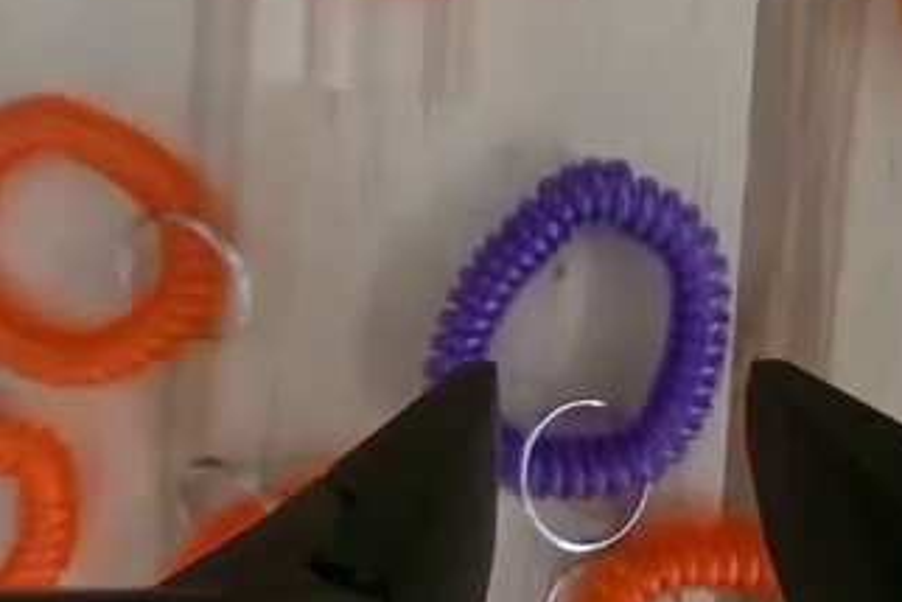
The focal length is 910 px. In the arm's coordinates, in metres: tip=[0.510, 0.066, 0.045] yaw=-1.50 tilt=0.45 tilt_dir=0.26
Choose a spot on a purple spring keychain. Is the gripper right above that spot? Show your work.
Purple spring keychain: at (612, 463)
Where the gripper would land: (638, 370)
Error right in the image ≈ -0.005 m
Error up in the image ≈ -0.015 m
Image right, in the arm's axes = (cos(yaw), sin(yaw)) = (cos(-1.50), sin(-1.50)) = (0.071, -0.997)
Image up, in the arm's axes = (-sin(yaw), cos(yaw)) = (0.997, 0.071)
Move = error right × image right + error up × image up = -0.005 × (0.071, -0.997) + (-0.015) × (0.997, 0.071) = (-0.015, 0.004) m
New position = tip + move = (0.510, 0.066) + (-0.015, 0.004) = (0.495, 0.070) m
Length of the move = √((-0.015)² + 0.004²) = 0.016 m
Lined up (within 0.02 m)? 0.016 < 0.02, so yes
